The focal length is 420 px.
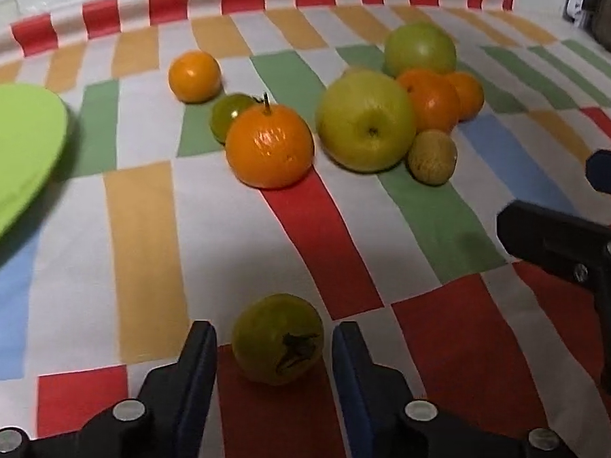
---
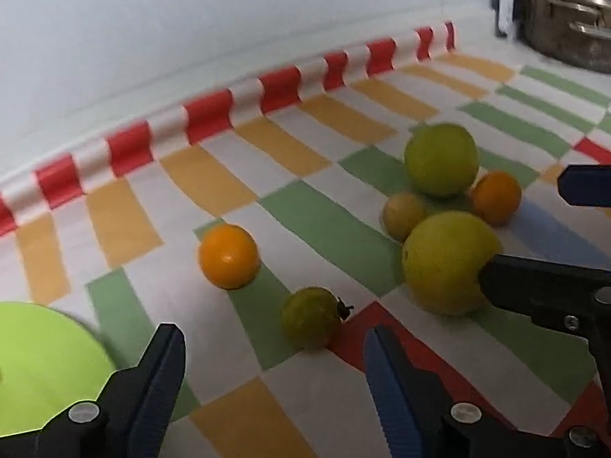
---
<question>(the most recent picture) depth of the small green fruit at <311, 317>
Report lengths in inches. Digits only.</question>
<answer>7.2</answer>
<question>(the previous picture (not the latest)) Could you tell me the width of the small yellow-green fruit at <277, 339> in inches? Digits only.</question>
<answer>1.1</answer>
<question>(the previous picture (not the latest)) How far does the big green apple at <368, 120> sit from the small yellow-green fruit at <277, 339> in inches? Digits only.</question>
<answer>4.3</answer>
